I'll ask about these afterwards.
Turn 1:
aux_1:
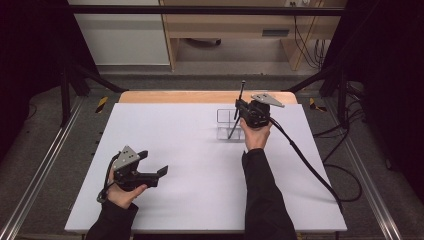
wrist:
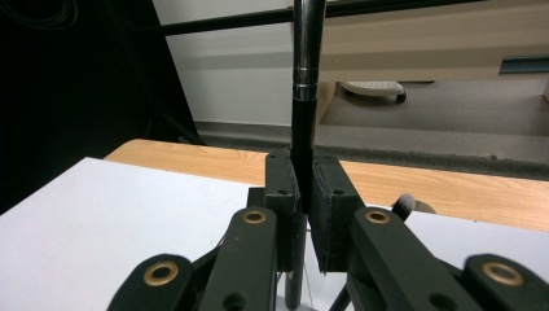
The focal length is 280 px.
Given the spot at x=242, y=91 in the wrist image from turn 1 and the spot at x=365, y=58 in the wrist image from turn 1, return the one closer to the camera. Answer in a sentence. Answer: Out of the spot at x=242, y=91 in the wrist image from turn 1 and the spot at x=365, y=58 in the wrist image from turn 1, closest to the camera is the spot at x=365, y=58 in the wrist image from turn 1.
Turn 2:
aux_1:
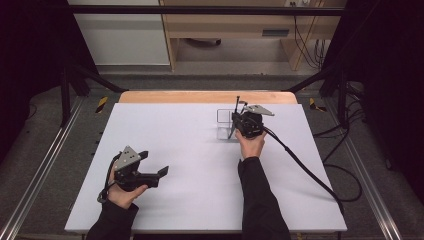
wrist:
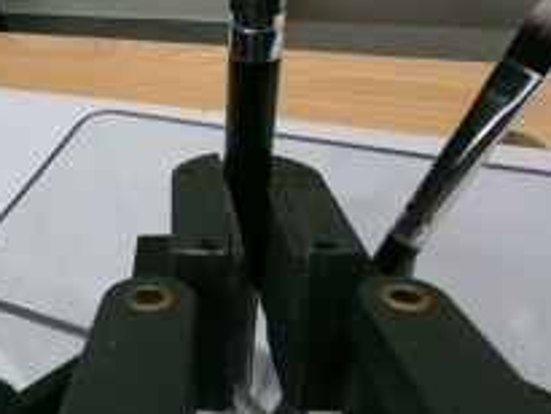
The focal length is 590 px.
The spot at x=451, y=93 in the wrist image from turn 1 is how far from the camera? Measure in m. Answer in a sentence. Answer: Seen from the camera, the spot at x=451, y=93 in the wrist image from turn 1 lies at a depth of 1.70 m.
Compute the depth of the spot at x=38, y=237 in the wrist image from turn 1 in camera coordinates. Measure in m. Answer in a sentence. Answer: The depth of the spot at x=38, y=237 in the wrist image from turn 1 is 0.36 m.
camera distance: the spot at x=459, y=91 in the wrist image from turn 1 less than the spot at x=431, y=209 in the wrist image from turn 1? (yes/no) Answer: no
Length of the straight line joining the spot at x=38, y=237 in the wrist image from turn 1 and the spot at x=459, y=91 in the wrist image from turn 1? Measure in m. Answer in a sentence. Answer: Measured in 3D, the distance from the spot at x=38, y=237 in the wrist image from turn 1 to the spot at x=459, y=91 in the wrist image from turn 1 is 2.04 m.
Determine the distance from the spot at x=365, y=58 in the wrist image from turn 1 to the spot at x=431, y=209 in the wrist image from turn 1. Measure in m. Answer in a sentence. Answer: As the crow flies, the spot at x=365, y=58 in the wrist image from turn 1 to the spot at x=431, y=209 in the wrist image from turn 1 is 1.10 m.
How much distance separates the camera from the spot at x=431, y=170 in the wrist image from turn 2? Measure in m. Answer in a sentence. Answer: The distance between the lens and the spot at x=431, y=170 in the wrist image from turn 2 is 0.12 m.
